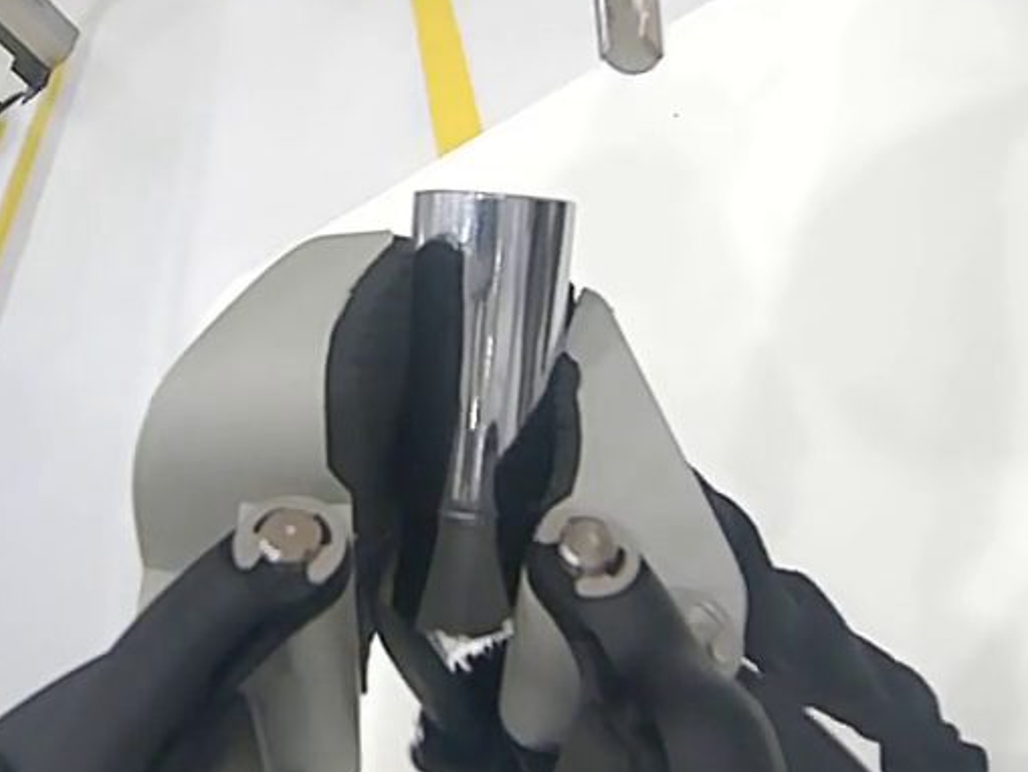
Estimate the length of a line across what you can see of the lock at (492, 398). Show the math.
Real size ≈ 4.7 cm
Opposite edges: (492, 193), (492, 631)
Size in the image = 631 − 193 = 438 px
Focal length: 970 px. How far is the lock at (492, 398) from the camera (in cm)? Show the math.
Distance from the camera = focal length × real size ÷ size in the image = 970 × 4.7 ÷ 438 = 10.4 cm
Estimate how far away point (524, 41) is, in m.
1.934
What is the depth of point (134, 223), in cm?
253.1
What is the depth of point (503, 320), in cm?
10.4
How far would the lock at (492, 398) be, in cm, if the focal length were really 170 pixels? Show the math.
Distance from the camera = focal length × real size ÷ size in the image = 170 × 4.7 ÷ 438 = 1.8 cm
